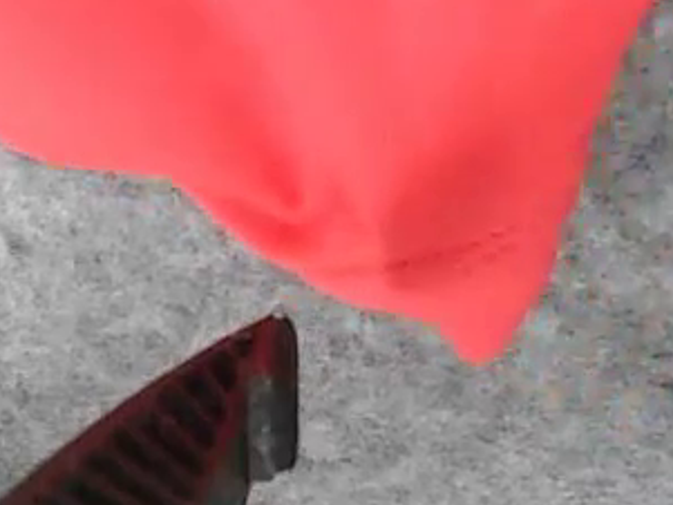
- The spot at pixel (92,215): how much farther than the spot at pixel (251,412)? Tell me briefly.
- Close to 7.4 cm.
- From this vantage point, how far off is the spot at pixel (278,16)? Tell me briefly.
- Roughly 15.1 cm from the viewpoint.
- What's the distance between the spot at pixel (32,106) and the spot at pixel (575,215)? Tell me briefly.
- 9.3 cm or so.
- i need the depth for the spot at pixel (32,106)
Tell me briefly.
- Somewhere near 16.6 cm.
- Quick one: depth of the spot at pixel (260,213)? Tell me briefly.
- Maybe 17.6 cm.
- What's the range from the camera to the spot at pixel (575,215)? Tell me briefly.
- Estimated at 17.3 cm.
